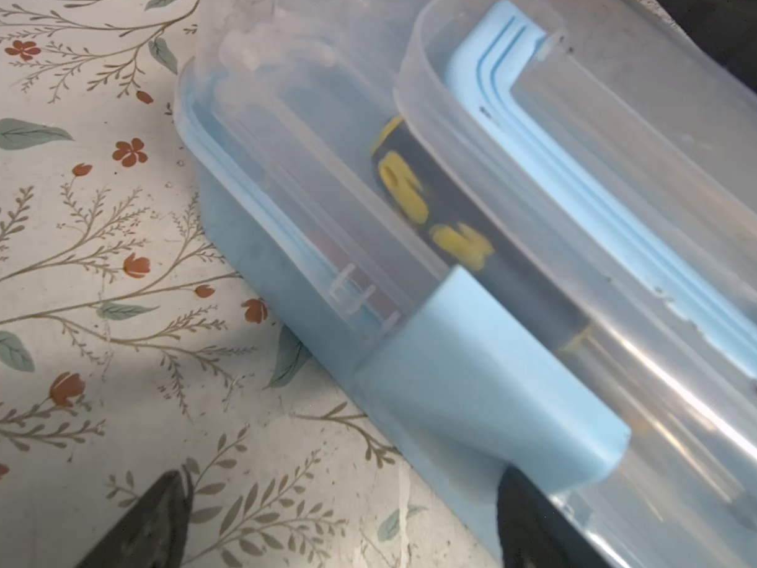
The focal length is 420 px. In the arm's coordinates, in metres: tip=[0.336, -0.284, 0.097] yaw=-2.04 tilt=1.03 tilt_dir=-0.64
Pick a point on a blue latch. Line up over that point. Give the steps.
Blue latch: pixel (486, 374)
Going straight down, the gripper lands at: (280, 510)
Error right in the image ≈ 0.025 m
Error up in the image ≈ 0.019 m
Image right, in the arm's axes = (cos(yaw), sin(yaw)) = (cos(-2.04), sin(-2.04)) = (-0.452, -0.892)
Image up, in the arm's axes = (-sin(yaw), cos(yaw)) = (0.892, -0.452)
Move = error right × image right + error up × image up = 0.025 × (-0.452, -0.892) + 0.019 × (0.892, -0.452) = (0.006, -0.031) m
Target = tip + move = (0.336, -0.284) + (0.006, -0.031) = (0.342, -0.315) m
Length of the move = √(0.006² + (-0.031)²) = 0.032 m
Lined up before moving (within 0.02 m)? 0.032 ≥ 0.02, so no
